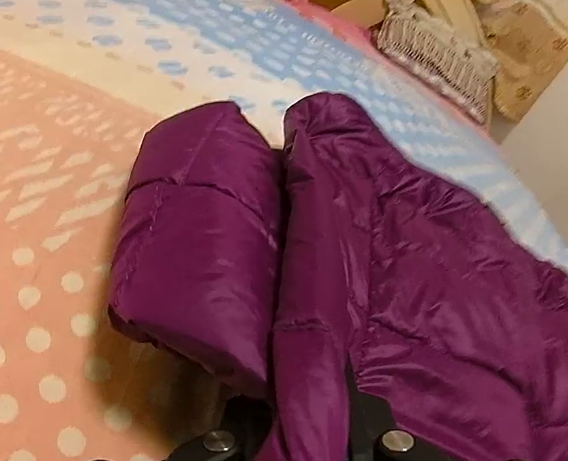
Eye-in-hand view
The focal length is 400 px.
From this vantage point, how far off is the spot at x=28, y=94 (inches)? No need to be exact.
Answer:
9 in.
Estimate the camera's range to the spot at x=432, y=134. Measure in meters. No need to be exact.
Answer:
0.74 m.
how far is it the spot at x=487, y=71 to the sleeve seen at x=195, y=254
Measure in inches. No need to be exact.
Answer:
71 in.
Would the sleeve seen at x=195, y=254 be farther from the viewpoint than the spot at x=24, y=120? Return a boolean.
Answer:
False
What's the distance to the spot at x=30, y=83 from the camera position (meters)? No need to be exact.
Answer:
0.23 m.
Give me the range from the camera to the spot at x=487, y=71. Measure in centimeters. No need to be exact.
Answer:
151 cm.
